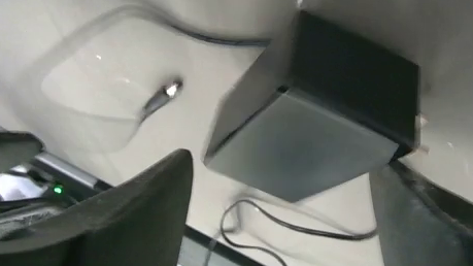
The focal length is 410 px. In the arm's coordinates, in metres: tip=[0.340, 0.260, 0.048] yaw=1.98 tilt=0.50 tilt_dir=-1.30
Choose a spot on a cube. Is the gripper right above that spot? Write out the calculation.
Cube: at (316, 109)
Going straight down, the gripper lands at: (280, 156)
Offset right in the picture ≈ 0.016 m
Offset up in the picture ≈ 0.042 m
Picture right, in the arm's axes = (cos(yaw), sin(yaw)) = (cos(1.98), sin(1.98)) = (-0.398, 0.917)
Picture up, in the arm's axes = (-sin(yaw), cos(yaw)) = (-0.917, -0.398)
Move = offset right × picture right + offset up × picture up = 0.016 × (-0.398, 0.917) + 0.042 × (-0.917, -0.398) = (-0.045, -0.002) m
Target = tip + move = (0.340, 0.260) + (-0.045, -0.002) = (0.295, 0.258) m
Length of the move = √((-0.045)² + (-0.002)²) = 0.045 m
Lined up (within 0.02 m)? 0.045 ≥ 0.02, so no
